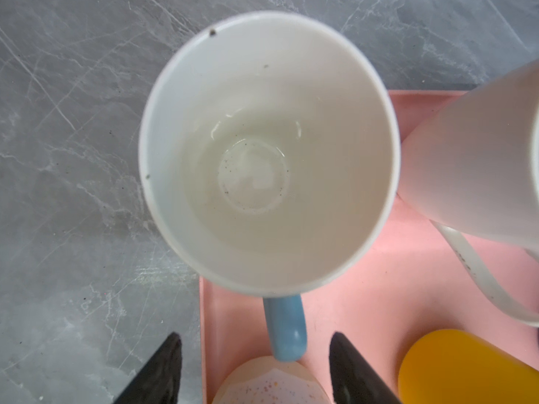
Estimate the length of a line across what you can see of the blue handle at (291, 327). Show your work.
Real size ≈ 1.4 cm
Edges: (268, 331), (306, 325)
Apparent size = √((306 - 268)² + (331 - 325)²) = 38 px
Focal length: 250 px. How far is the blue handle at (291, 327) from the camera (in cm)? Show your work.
Depth = focal length · real size / apparent size = 250 · 1.4 / 38 = 9.2 cm
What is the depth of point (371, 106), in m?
0.08
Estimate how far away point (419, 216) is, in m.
0.19
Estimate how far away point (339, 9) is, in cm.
18.4
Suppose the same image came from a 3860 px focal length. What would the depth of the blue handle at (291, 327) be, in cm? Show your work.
Depth = focal length · real size / apparent size = 3860 · 1.4 / 38 = 142.2 cm
